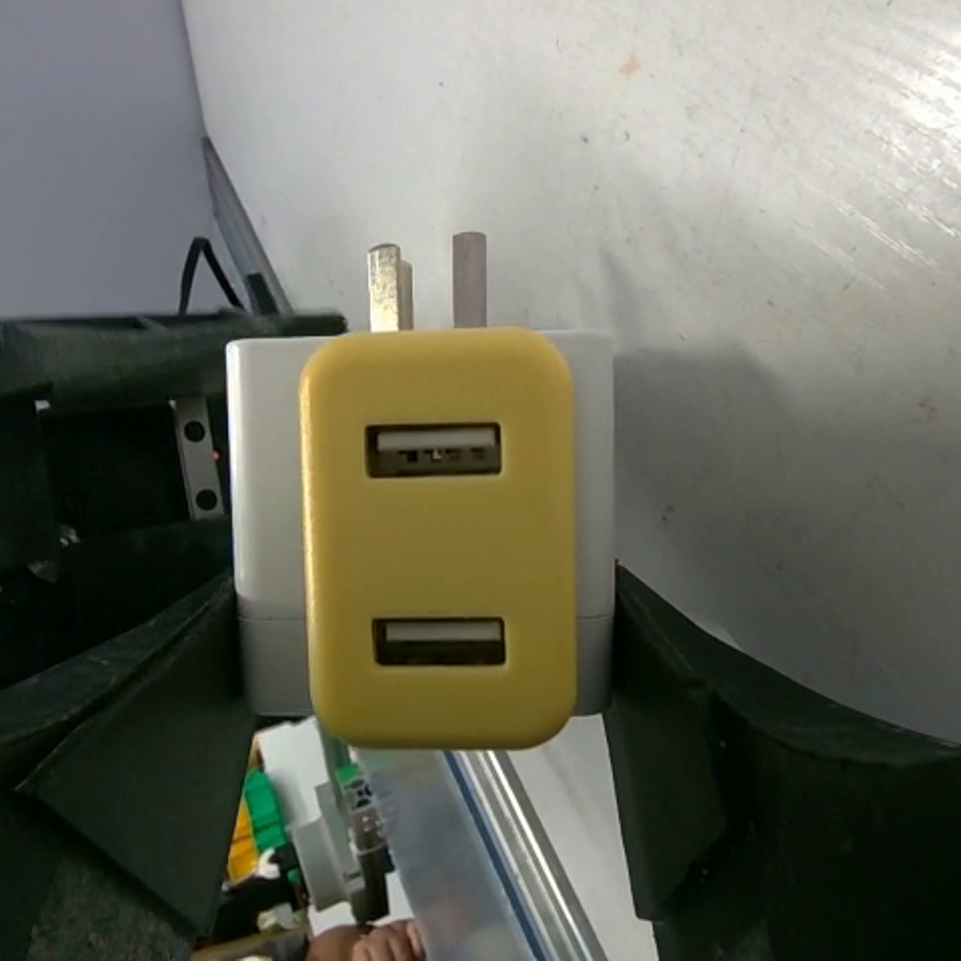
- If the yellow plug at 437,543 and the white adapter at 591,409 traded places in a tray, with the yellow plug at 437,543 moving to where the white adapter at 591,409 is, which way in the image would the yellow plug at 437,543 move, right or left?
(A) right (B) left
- (A) right
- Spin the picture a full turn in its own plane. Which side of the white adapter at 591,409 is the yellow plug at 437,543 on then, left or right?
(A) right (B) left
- (B) left
